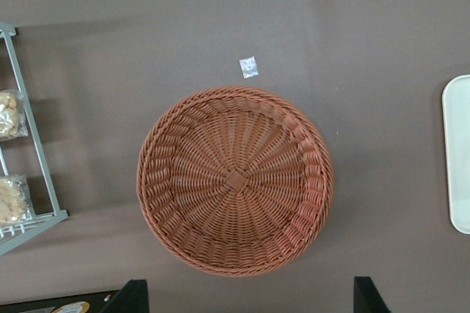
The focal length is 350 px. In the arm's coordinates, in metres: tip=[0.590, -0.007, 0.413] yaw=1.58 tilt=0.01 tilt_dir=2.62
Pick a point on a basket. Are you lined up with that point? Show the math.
Basket: at (237, 174)
Where the gripper would land: (264, 149)
Offset right in the picture: about -0.044 m
Offset up in the picture: about -0.043 m
Picture right, in the arm's axes = (cos(yaw), sin(yaw)) = (cos(1.58), sin(1.58)) = (-0.009, 1.000)
Picture up, in the arm's axes = (-sin(yaw), cos(yaw)) = (-1.000, -0.009)
Move = offset right * picture right + offset up * picture up = -0.044 * (-0.009, 1.000) + (-0.043) * (-1.000, -0.009) = (0.043, -0.044) m
Goal = tip + move = (0.590, -0.007) + (0.043, -0.044) = (0.633, -0.051) m
Length of the move = sqrt(0.043^2 + (-0.044)^2) = 0.062 m
Lined up (within 0.02 m)? 0.062 >= 0.02, so no
